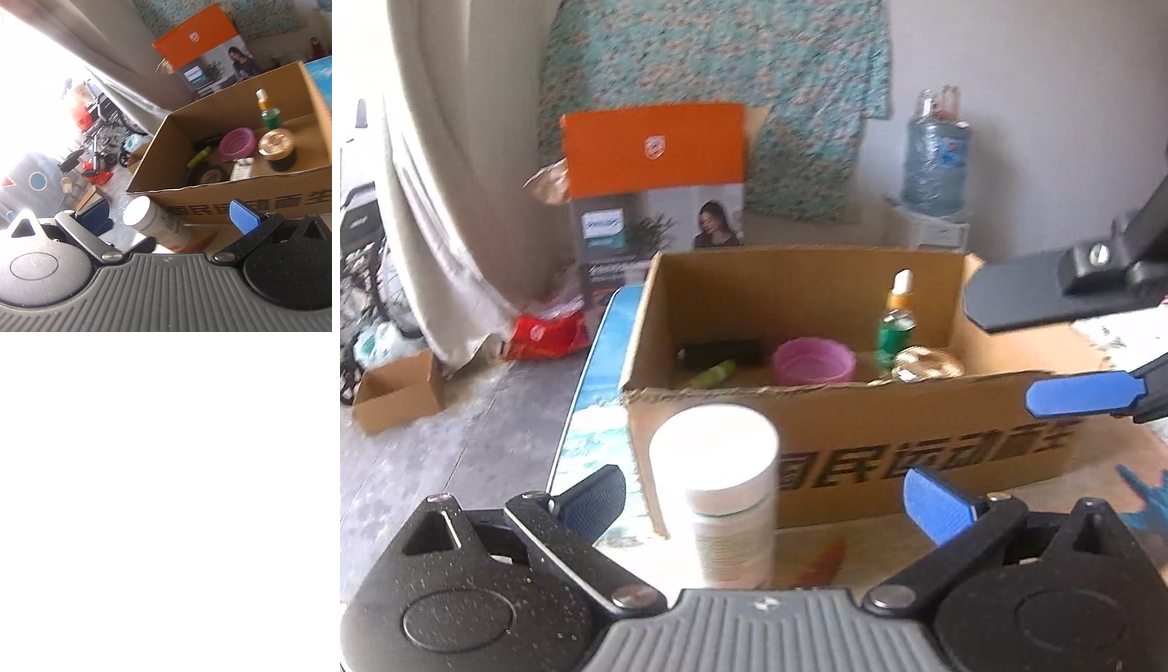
How much distance separates the camera from the cardboard box at pixel (879, 437)? (in inches)
about 9.0 inches
Tell me how far into the scene the white pill bottle at pixel (724, 495) sits, measured from the camera. (in inches)
about 6.5 inches
Which one's nearer, the small box at pixel (399, 389) or the spot at (979, 139)?
the small box at pixel (399, 389)
Not the pixel distance, the real one: how far is the white pill bottle at pixel (724, 495) from the spot at (817, 540)? (in inches)
about 5.0 inches
Give me the depth of the spot at (1101, 593). (in inches)
about 1.8 inches
In this photo, does the spot at (645, 68) lie less than 80 inches from the point the shot was taken from?
yes
what is distance between the cardboard box at pixel (879, 437) and the small box at pixel (399, 389)
(in inches)
about 54.0 inches
